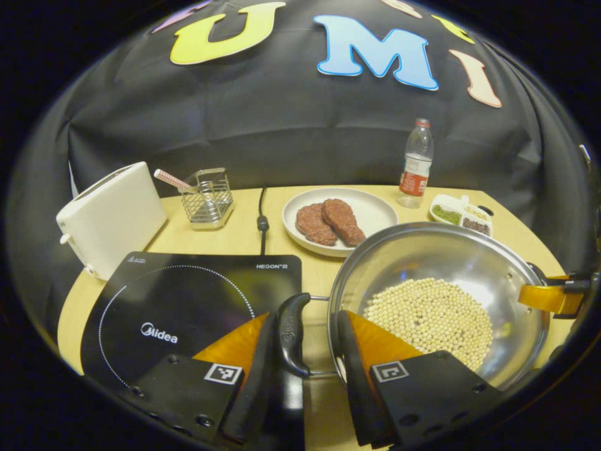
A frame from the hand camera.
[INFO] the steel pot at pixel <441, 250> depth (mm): 218
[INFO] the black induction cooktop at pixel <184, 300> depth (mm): 172
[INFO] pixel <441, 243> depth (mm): 217
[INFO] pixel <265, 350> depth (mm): 91
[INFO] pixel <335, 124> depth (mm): 449
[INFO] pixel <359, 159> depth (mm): 503
